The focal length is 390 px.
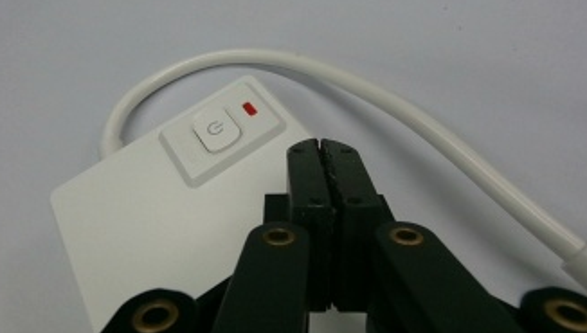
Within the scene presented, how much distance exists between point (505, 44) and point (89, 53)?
209 millimetres

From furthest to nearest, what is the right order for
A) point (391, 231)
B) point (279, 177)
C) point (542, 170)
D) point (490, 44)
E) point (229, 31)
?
point (229, 31)
point (490, 44)
point (542, 170)
point (279, 177)
point (391, 231)

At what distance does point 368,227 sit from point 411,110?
6.8 cm

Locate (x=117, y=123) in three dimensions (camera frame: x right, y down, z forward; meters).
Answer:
(-0.077, -0.019, 0.170)

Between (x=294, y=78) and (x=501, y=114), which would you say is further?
(x=294, y=78)

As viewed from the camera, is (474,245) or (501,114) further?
(501,114)

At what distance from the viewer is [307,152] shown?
100 mm

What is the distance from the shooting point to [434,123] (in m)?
0.127

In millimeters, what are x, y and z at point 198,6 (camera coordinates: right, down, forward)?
(-54, -91, 217)

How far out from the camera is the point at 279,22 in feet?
0.657

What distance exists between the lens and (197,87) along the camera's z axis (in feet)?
0.599

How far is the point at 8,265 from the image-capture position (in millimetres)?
148

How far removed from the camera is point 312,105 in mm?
169

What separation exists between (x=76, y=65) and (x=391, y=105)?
0.168 m

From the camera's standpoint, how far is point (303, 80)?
0.176m

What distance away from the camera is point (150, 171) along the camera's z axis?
0.131 metres

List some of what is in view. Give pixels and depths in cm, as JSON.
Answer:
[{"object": "square white button", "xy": [218, 132], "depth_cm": 13.2}, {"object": "small red indicator", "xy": [247, 110], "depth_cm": 13.6}]

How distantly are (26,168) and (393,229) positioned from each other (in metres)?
0.170
